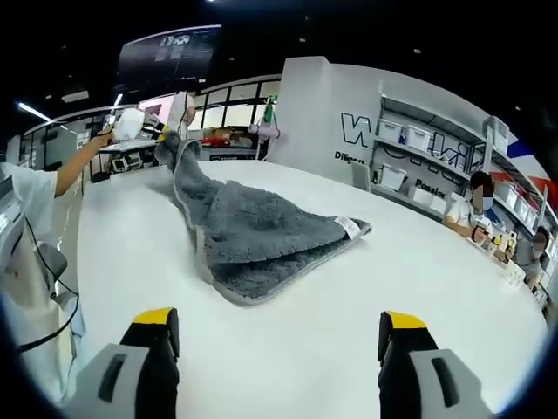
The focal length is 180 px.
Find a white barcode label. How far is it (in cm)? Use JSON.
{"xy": [350, 226], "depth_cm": 34.0}
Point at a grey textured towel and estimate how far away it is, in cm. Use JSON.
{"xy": [258, 242], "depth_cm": 24.9}
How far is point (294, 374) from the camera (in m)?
0.114
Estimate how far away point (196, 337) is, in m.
0.129
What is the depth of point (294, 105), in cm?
248.2
